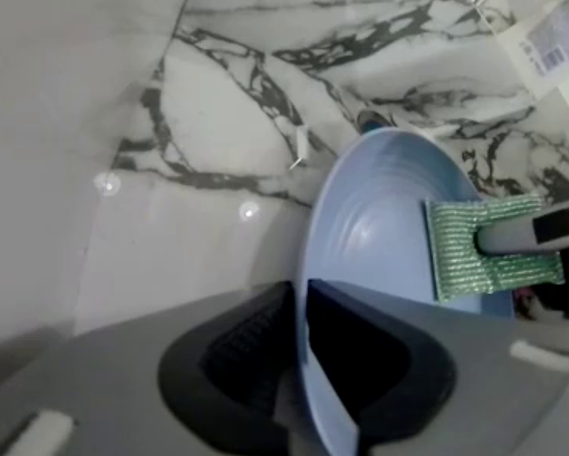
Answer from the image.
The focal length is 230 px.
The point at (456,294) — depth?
168 millimetres from the camera.
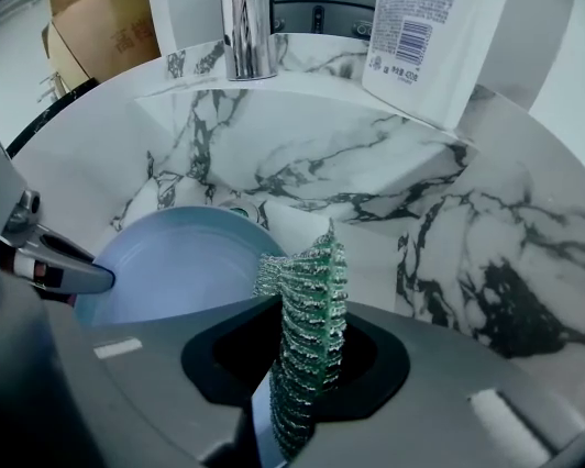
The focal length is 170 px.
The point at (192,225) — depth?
160 millimetres from the camera.
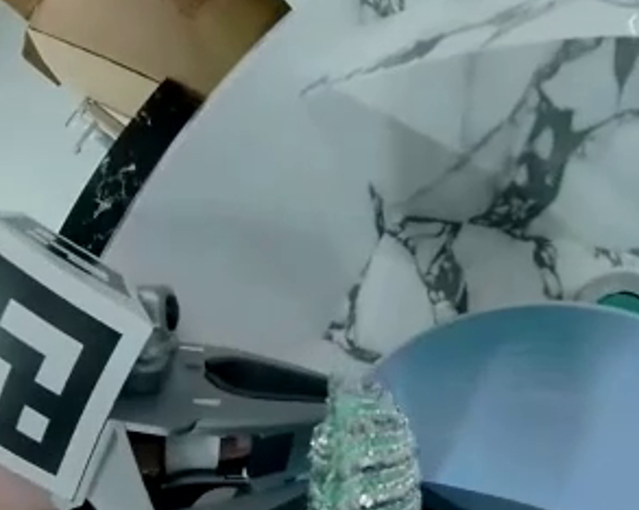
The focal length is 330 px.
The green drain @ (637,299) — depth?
125 millimetres from the camera.
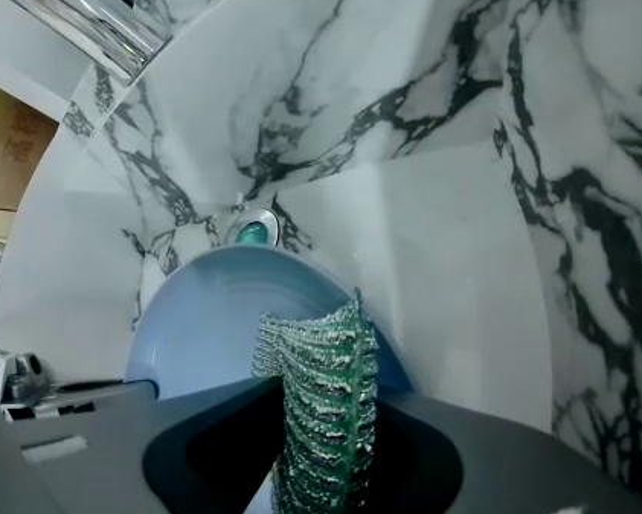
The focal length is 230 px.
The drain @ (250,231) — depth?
193 millimetres from the camera.
